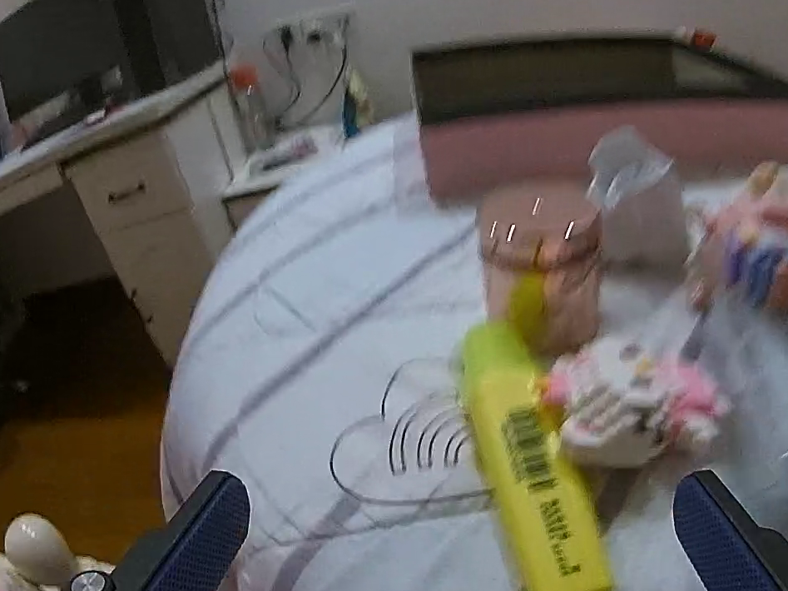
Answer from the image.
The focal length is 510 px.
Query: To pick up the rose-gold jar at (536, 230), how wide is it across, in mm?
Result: Somewhere near 38 millimeters.
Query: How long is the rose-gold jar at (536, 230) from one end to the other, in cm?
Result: Roughly 6.0 centimeters at its longest.
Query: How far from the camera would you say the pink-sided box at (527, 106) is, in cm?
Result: 27.0 centimeters or so.
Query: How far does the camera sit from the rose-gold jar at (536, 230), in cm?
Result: Close to 15.6 centimeters.
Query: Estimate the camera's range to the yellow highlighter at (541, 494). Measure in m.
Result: The depth is 0.118 meters.
